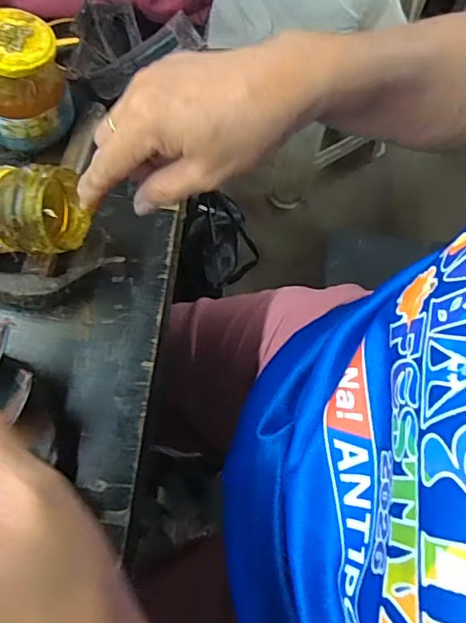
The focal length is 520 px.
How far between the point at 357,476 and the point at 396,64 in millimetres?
214

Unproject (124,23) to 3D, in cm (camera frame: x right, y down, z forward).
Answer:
(-10.1, -26.7, 44.5)

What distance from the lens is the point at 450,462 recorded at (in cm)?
20.2

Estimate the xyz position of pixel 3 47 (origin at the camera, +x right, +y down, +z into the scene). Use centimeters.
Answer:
(-15.9, -18.2, 32.9)

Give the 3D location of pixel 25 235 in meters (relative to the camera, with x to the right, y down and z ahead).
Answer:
(-0.128, -0.047, 0.307)

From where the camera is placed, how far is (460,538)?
0.193 m

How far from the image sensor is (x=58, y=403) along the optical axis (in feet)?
1.106

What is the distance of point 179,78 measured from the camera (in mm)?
247

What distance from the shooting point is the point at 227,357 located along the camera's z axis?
50.4 cm

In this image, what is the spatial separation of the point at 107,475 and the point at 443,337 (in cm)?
20.9

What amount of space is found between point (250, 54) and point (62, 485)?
0.691 feet

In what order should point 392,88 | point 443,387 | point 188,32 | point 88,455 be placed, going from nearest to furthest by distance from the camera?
point 443,387 < point 392,88 < point 88,455 < point 188,32

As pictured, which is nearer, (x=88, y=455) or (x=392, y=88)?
(x=392, y=88)

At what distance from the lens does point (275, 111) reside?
0.243 meters

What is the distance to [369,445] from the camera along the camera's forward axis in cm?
26.6

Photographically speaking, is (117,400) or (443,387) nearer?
(443,387)

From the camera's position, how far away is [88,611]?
18.7 cm

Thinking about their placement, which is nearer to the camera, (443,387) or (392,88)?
(443,387)

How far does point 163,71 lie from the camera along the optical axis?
250 mm

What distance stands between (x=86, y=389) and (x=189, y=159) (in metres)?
0.168

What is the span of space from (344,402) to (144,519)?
2.582ft

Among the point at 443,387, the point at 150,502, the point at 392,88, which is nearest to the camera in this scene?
the point at 443,387

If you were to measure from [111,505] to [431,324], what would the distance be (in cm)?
20.8
